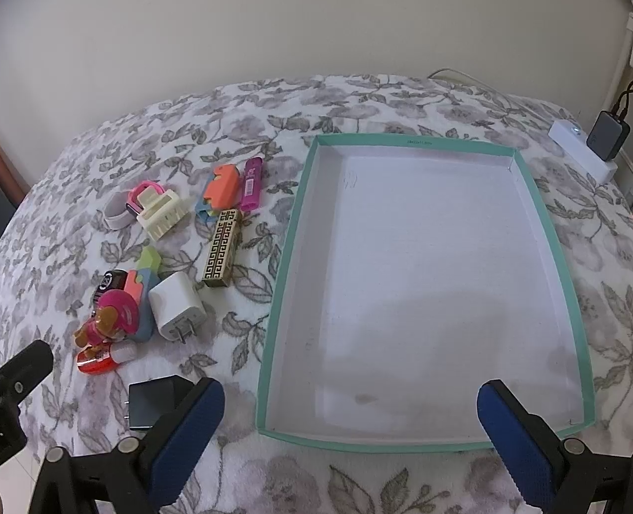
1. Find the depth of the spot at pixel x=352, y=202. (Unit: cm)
29.1 centimeters
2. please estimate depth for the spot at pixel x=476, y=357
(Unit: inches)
7.4 inches
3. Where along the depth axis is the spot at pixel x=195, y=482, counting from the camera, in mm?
167 millimeters
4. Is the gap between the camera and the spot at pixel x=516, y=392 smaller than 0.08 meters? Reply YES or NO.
NO
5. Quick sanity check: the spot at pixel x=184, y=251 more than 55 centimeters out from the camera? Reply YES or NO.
NO
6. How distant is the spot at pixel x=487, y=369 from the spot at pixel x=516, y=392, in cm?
2.9 centimeters
